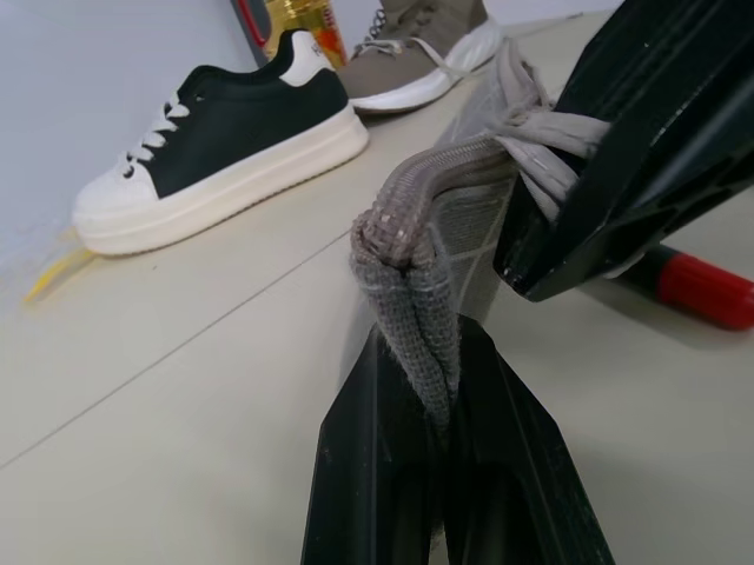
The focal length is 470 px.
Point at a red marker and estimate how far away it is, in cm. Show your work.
Position in the image: (674, 277)
Endpoints: (683, 308), (702, 261)
Size in pixels = sqrt((702 - 683)^2 + (308 - 261)^2) = 51 px
Real size ≈ 1.8 cm
Depth = focal length * real size / size in pixels = 470 * 1.8 / 51 = 16.6 cm
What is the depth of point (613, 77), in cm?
6.9
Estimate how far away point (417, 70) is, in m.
0.456
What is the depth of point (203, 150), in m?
0.361
